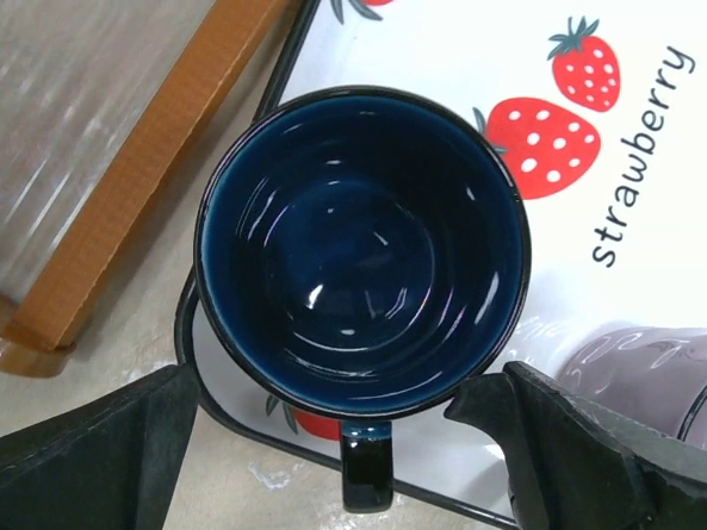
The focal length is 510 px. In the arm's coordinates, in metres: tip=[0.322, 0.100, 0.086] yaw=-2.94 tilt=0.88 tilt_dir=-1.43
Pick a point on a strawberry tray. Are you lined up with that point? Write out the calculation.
Strawberry tray: at (671, 113)
Going straight down, the gripper lands at: (345, 377)
Offset right in the image ≈ 0.152 m
Offset up in the image ≈ 0.112 m
Image right, in the arm's axes = (cos(yaw), sin(yaw)) = (cos(-2.94), sin(-2.94)) = (-0.980, -0.200)
Image up, in the arm's axes = (-sin(yaw), cos(yaw)) = (0.200, -0.980)
Move = offset right · image right + offset up · image up = 0.152 · (-0.980, -0.200) + 0.112 · (0.200, -0.980) = (-0.127, -0.140) m
Target = tip + move = (0.322, 0.100) + (-0.127, -0.140) = (0.195, -0.040) m
Length of the move = √((-0.127)² + (-0.140)²) = 0.189 m
Lined up (within 0.02 m)? 0.189 ≥ 0.02, so no
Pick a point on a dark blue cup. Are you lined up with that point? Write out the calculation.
Dark blue cup: at (363, 232)
Going straight down, the gripper lands at: (345, 377)
Offset right in the image ≈ 0.006 m
Offset up in the image ≈ 0.045 m
Image right, in the arm's axes = (cos(yaw), sin(yaw)) = (cos(-2.94), sin(-2.94)) = (-0.980, -0.200)
Image up, in the arm's axes = (-sin(yaw), cos(yaw)) = (0.200, -0.980)
Move = offset right · image right + offset up · image up = 0.006 · (-0.980, -0.200) + 0.045 · (0.200, -0.980) = (0.003, -0.045) m
Target = tip + move = (0.322, 0.100) + (0.003, -0.045) = (0.325, 0.055) m
Length of the move = √(0.003² + (-0.045)²) = 0.045 m
Lined up (within 0.02 m)? 0.045 ≥ 0.02, so no
